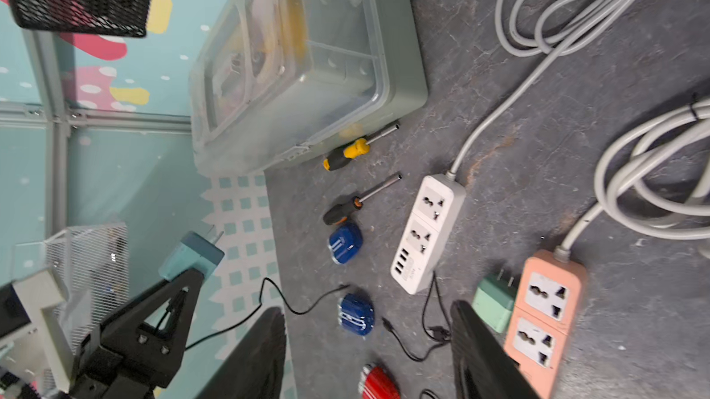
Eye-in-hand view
The real-world length of the white power strip near (441, 195) comes to approximately 16.2 centimeters.
Comparing the white power strip near (441, 195) and the orange power strip near (551, 290), the smaller distance from the camera belongs to the orange power strip.
The white power strip near (441, 195) has a width of 5.6 centimeters.
Going straight from the white power strip near (441, 195) to the orange power strip near (551, 290) covers 14.7 centimeters.
